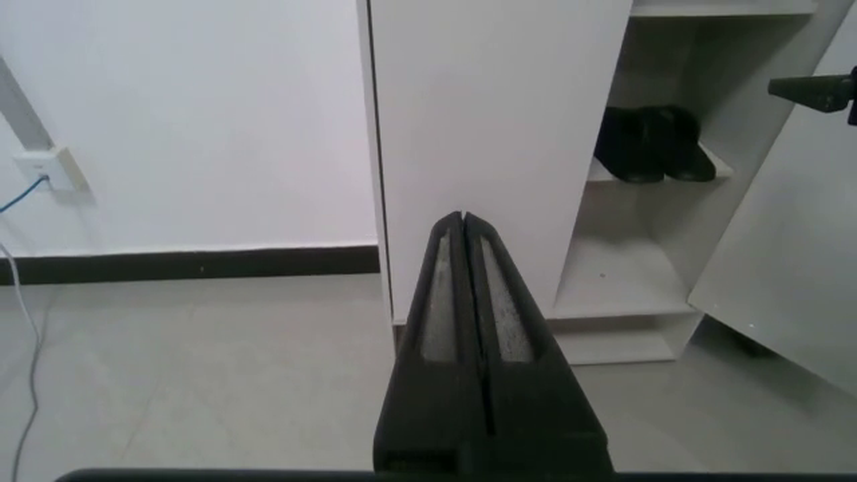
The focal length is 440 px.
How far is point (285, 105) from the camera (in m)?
0.598
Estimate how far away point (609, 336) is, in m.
0.679
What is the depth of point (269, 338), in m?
0.684
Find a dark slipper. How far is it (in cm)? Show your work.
Pixel: (623, 154)
Endpoints: (599, 159), (642, 140)
Size in pixels = sqrt((642 - 599)**2 + (159 - 140)**2) = 47 px
Actual size ~ 5.8 cm
Depth = focal length * actual size / size in pixels = 440 * 5.8 / 47 = 54.3 cm
